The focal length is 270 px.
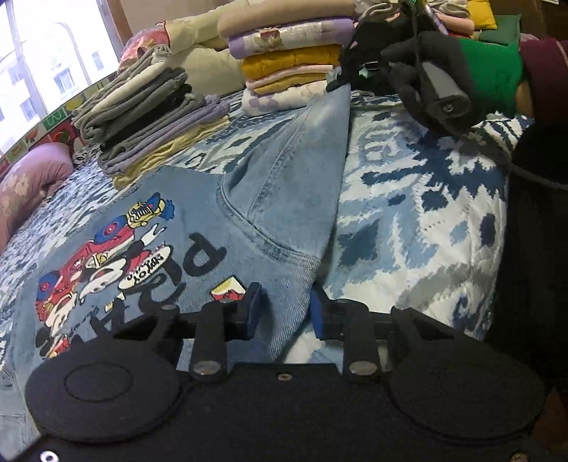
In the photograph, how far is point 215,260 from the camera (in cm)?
18.2

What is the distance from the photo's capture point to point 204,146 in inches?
17.20

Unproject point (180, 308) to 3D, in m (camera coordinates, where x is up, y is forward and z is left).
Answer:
(-0.050, 0.153, 0.066)

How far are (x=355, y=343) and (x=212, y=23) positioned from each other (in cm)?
96.8

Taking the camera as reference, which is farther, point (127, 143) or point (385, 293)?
point (127, 143)

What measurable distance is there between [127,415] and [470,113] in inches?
9.76

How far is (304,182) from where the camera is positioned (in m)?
0.22

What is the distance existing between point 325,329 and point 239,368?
4.7cm

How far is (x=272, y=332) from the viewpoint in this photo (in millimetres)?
129

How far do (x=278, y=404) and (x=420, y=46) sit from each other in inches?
10.06

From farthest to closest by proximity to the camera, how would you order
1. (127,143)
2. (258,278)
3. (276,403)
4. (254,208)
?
(127,143)
(254,208)
(258,278)
(276,403)

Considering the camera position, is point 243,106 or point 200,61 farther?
point 200,61

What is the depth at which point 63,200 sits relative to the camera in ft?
2.09

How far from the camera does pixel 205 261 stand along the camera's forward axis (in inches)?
7.20

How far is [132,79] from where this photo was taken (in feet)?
1.25

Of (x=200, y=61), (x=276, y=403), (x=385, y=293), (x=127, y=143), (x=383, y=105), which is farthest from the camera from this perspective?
(x=200, y=61)

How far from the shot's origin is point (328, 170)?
9.09 inches

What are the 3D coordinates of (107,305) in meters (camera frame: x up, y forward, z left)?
(-0.057, 0.160, 0.133)

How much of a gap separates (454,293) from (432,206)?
7.1cm

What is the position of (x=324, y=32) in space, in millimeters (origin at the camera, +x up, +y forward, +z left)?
(326, 346, -65)

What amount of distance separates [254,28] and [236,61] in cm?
47.6

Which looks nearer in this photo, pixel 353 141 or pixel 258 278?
pixel 258 278

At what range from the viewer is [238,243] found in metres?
0.19
